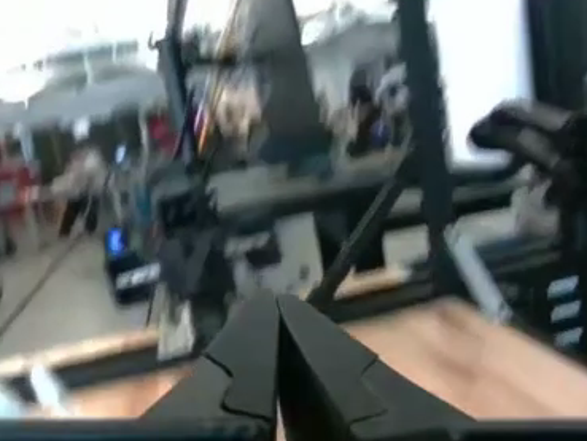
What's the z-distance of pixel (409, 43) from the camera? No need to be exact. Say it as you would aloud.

seventy-three centimetres

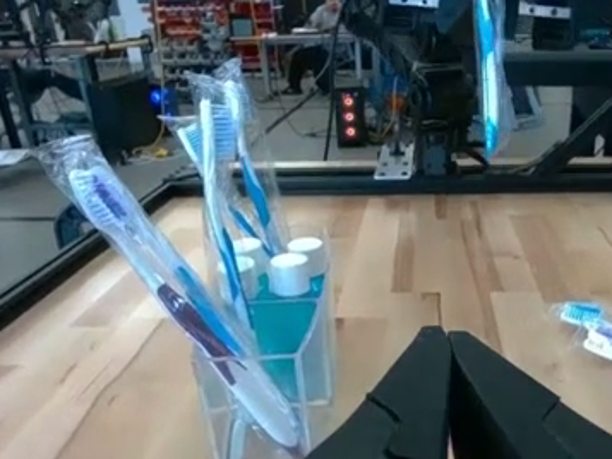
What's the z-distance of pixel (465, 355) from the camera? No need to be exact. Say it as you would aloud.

nine centimetres

